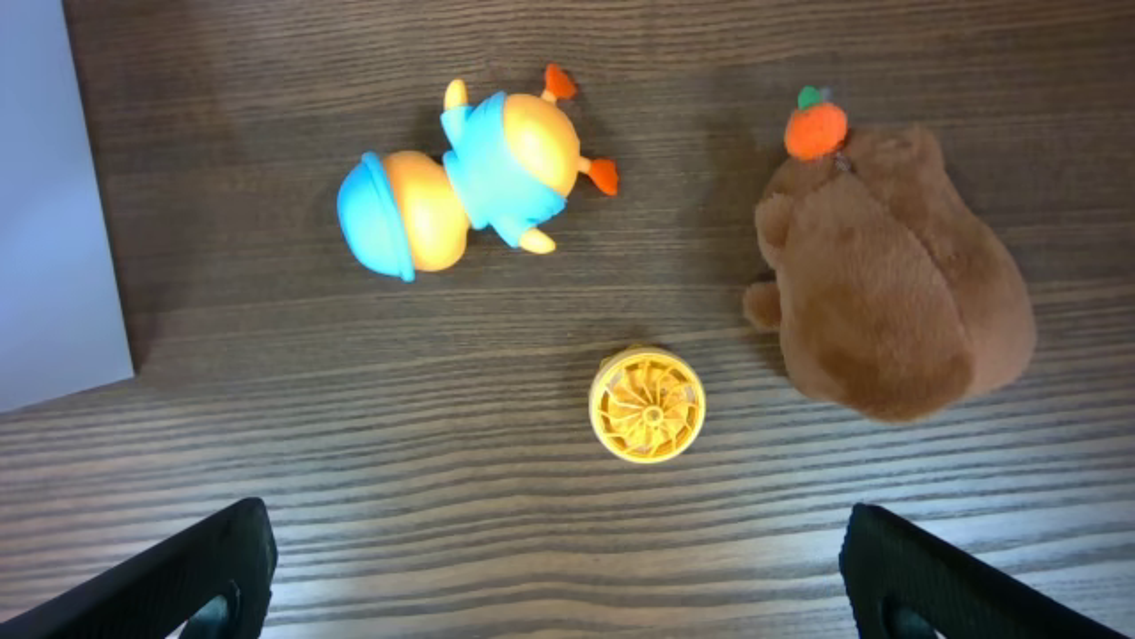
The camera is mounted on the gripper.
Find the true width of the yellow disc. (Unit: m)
0.051
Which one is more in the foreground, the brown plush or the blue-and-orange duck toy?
brown plush
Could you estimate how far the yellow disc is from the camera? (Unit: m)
0.251
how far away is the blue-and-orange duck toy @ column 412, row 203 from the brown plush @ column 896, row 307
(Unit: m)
0.177
